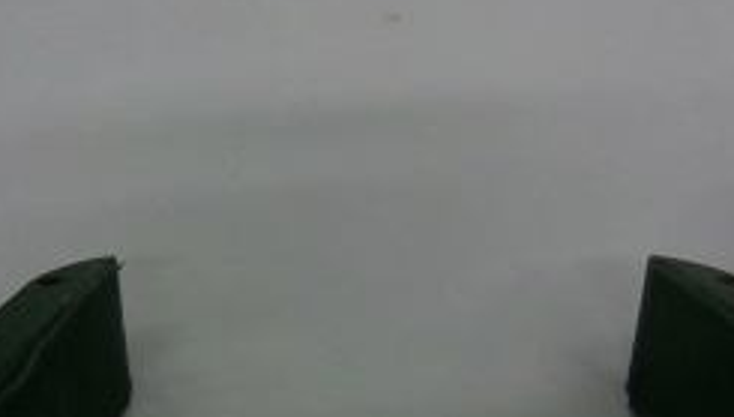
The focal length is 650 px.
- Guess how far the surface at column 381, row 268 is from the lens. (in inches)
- 3.9 in
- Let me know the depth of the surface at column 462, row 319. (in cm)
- 9.5 cm
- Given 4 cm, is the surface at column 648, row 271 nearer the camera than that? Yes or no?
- no
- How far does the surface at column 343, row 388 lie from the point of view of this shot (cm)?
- 8.8 cm
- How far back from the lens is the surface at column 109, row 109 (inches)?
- 4.7 in
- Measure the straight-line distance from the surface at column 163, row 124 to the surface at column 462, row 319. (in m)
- 0.063 m
